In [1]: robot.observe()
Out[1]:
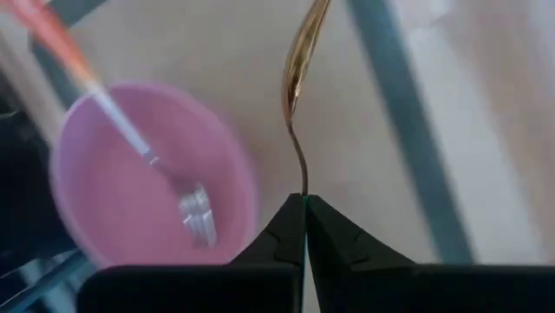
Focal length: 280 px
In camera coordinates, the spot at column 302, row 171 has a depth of 20.4 cm.
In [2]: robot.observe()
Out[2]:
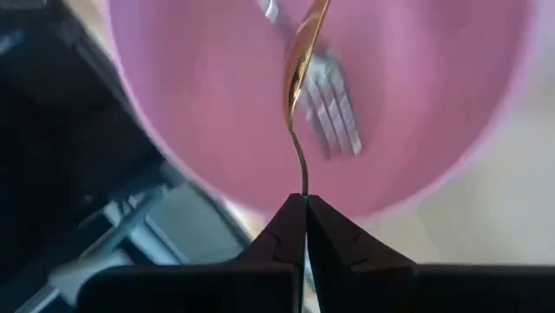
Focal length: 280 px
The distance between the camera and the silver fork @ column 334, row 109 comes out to 15.0 cm.
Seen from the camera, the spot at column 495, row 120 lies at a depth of 12.8 cm.
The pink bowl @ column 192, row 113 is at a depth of 16.4 cm.
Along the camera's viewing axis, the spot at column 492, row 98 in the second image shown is 12.5 cm out.
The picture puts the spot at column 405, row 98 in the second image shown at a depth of 13.7 cm.
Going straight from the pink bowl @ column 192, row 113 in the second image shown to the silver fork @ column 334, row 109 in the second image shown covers 8.1 cm.
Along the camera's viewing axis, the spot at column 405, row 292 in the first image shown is 3.8 cm out.
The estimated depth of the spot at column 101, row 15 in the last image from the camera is 19.1 cm.
